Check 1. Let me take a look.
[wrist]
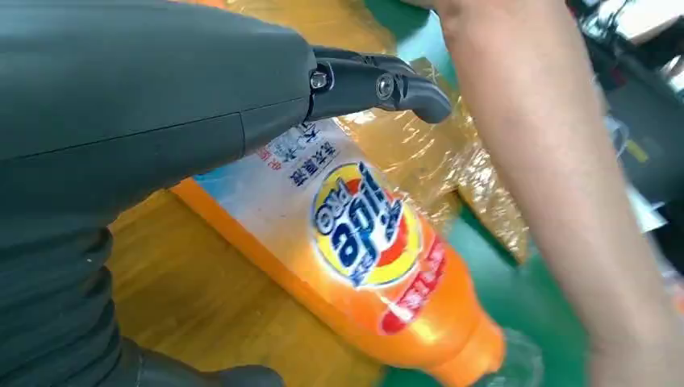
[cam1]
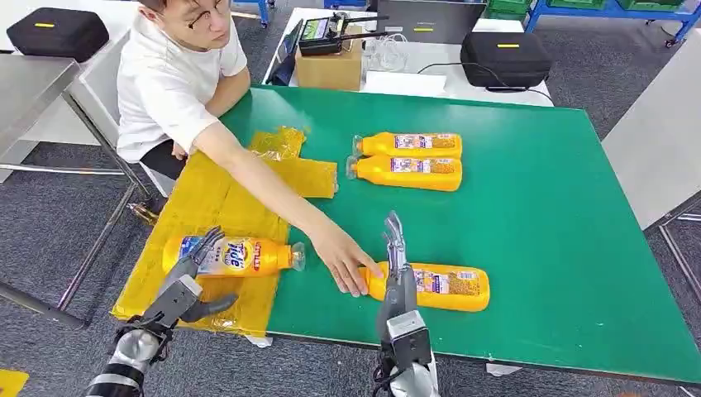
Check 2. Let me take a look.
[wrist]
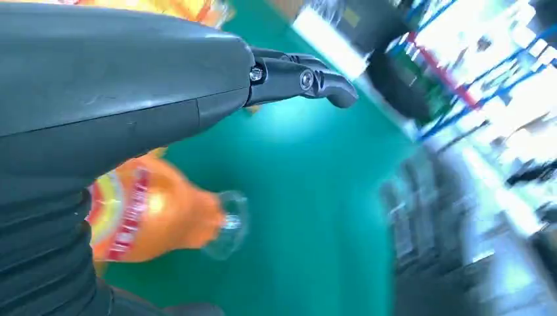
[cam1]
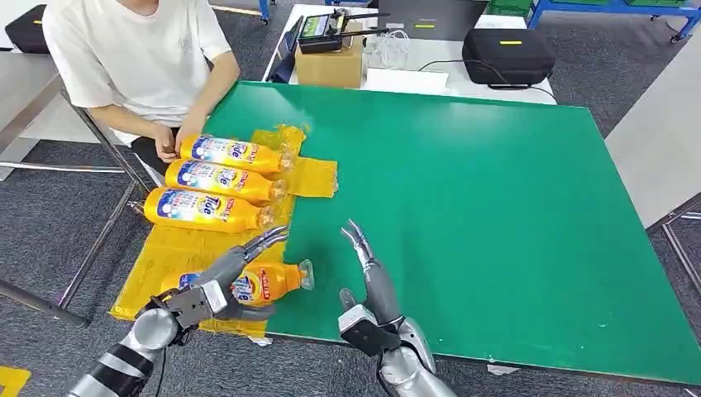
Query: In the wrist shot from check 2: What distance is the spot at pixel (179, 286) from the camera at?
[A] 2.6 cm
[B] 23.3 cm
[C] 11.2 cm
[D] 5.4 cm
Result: B
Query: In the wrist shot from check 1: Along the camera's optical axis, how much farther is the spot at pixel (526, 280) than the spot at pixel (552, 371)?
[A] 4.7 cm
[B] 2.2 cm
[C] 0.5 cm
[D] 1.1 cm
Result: A
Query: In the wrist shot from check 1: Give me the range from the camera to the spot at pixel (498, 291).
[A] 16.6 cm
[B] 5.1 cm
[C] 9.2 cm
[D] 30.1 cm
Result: D
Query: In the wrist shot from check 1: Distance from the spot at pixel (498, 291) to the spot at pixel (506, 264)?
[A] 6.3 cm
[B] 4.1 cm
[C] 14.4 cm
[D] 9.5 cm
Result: B
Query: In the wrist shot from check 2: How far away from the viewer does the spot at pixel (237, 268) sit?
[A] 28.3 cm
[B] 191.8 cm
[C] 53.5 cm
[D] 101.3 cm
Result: A
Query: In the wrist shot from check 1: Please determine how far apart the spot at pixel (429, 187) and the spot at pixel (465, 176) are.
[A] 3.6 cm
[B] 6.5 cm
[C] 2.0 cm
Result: B
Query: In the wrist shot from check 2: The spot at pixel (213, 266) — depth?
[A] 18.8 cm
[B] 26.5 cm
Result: B
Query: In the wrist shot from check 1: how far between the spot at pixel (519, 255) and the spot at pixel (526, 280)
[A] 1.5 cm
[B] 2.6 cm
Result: B
